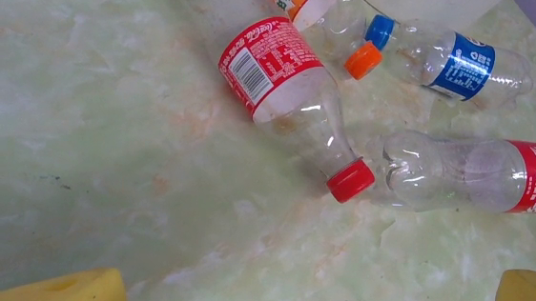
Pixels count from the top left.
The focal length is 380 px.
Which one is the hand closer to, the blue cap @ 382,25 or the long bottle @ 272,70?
the long bottle
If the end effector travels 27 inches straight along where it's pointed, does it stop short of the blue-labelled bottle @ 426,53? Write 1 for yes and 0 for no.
0
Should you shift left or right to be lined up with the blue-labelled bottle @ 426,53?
right
